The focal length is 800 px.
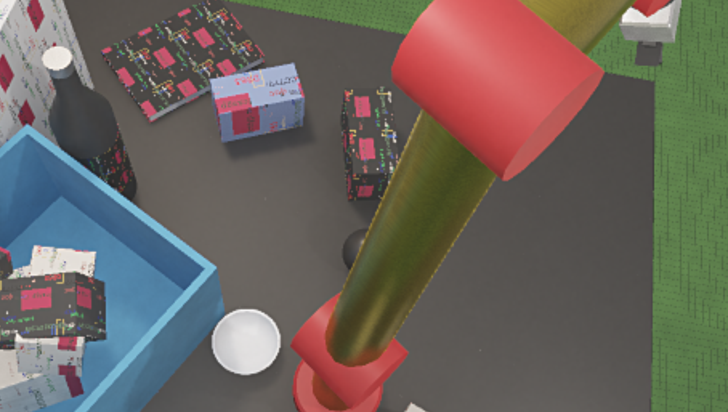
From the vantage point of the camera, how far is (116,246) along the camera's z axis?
1093mm

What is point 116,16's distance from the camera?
1.263 metres

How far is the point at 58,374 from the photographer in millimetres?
893

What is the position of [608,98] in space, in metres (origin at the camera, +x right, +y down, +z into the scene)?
(0.387, -0.169, 1.290)

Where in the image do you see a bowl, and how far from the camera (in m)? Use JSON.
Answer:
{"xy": [246, 342], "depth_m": 1.051}

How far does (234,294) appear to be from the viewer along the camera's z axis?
1.083m

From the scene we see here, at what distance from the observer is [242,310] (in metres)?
1.047

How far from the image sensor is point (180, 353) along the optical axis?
999 mm

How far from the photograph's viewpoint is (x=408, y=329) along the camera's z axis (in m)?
1.086

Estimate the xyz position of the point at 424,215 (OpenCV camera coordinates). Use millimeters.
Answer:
(43, 7, 578)

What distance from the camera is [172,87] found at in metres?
1.198
